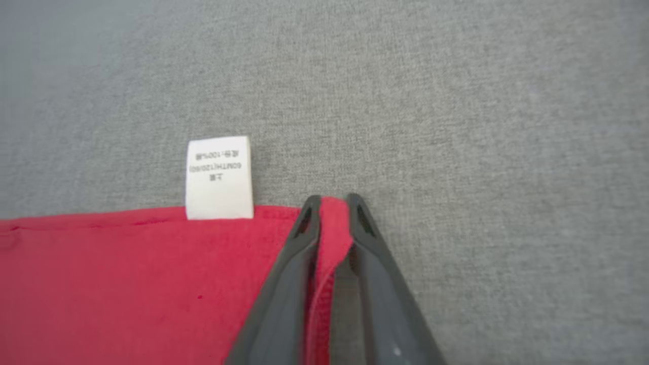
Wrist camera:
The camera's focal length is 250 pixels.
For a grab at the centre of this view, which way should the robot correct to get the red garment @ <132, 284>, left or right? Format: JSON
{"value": "left"}
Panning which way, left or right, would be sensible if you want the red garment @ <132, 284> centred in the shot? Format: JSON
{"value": "left"}
